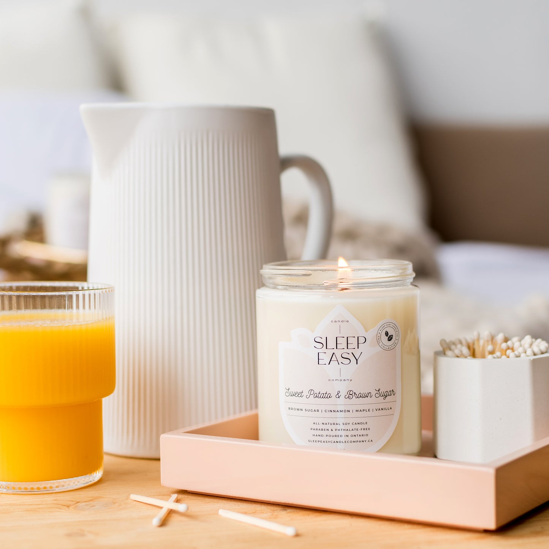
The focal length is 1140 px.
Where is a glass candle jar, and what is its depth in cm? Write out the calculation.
Pixel: (339, 355)
Endpoints: (324, 261), (355, 449)
Apparent size = √((355 − 324)² + (449 − 261)²) = 191 px
Actual size ≈ 10.0 cm
Distance from the camera = focal length × actual size / apparent size = 1140 × 10.0 / 191 = 59.7 cm
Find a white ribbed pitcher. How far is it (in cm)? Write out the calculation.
Pixel: (187, 257)
Endpoints: (157, 454), (201, 108)
Apparent size = √((201 − 157)² + (454 − 108)²) = 349 px
Actual size ≈ 20.8 cm
Distance from the camera = focal length × actual size / apparent size = 1140 × 20.8 / 349 = 67.9 cm
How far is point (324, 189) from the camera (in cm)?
75.8
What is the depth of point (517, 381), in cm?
59.4
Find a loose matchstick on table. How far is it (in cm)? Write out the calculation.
Pixel: (259, 522)
Endpoints: (219, 511), (297, 532)
Apparent size = √((297 − 219)² + (532 − 511)²) = 81 px
Actual size ≈ 4.0 cm
Distance from the camera = focal length × actual size / apparent size = 1140 × 4.0 / 81 = 56.3 cm
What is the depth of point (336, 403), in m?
0.589
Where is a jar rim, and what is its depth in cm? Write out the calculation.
Pixel: (337, 273)
Endpoints: (261, 276), (414, 273)
Apparent size = √((414 − 261)² + (276 − 273)²) = 153 px
Actual size ≈ 8.1 cm
Distance from the camera = focal length × actual size / apparent size = 1140 × 8.1 / 153 = 60.4 cm
